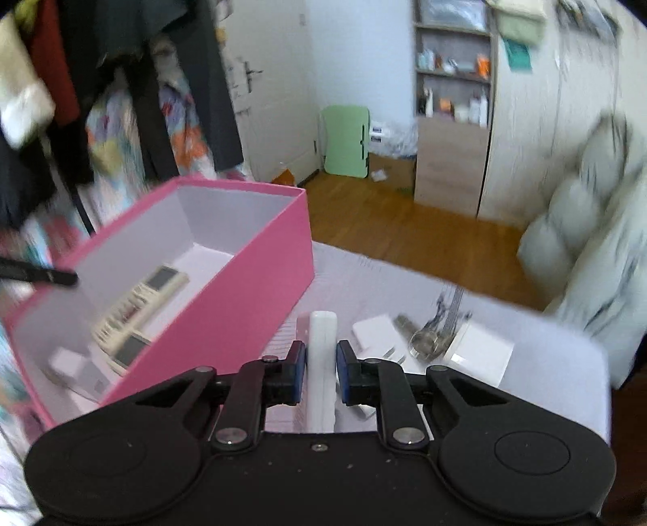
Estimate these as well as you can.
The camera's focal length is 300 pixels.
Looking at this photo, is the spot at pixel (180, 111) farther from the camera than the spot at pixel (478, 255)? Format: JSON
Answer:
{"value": false}
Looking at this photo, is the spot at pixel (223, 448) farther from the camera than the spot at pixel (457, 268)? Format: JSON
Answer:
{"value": false}
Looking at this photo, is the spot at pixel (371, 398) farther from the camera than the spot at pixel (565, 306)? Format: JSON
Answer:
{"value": false}
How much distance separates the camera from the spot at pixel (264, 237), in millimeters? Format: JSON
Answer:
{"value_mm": 232}
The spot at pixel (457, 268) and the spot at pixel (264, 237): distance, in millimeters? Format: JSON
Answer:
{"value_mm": 1419}
